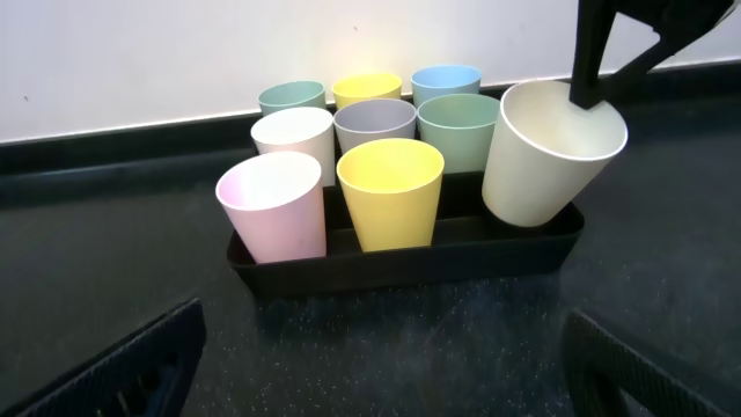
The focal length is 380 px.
A box must be placed so both the white cup at x=557, y=140 and the yellow cup at x=389, y=168 are to its right in the image. Which one should it sit just beside, the yellow cup at x=389, y=168 or the white cup at x=557, y=140? the yellow cup
With x increasing toward the image's left edge, which of the yellow cup at x=389, y=168 or the white cup at x=557, y=140 has the smaller x? the white cup
